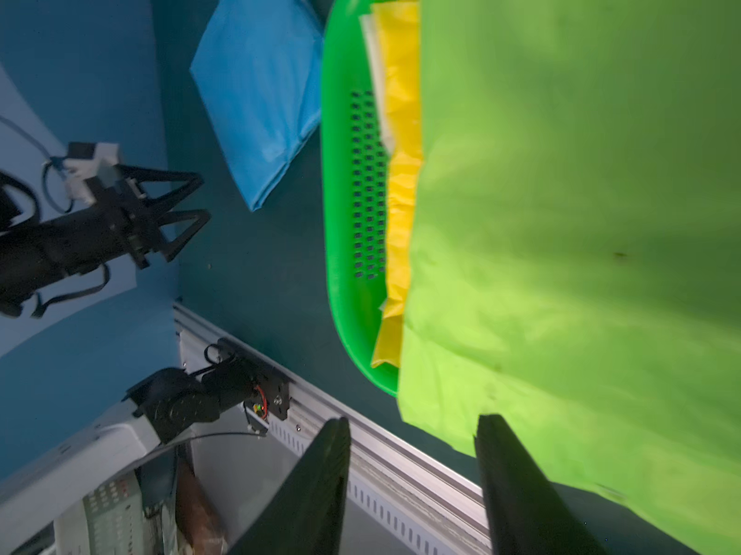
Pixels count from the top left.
* **the green basket seen at <354, 157> lateral side vs the fingertips:** left
* **the blue fabric seen at <255, 68> lateral side vs the fingertips:** left
* **the blue fabric seen at <255, 68> axial distance ahead of gripper (mm):** 375
* **the green basket seen at <354, 157> forward offset from the fingertips along the gripper's pointing direction (mm):** 179
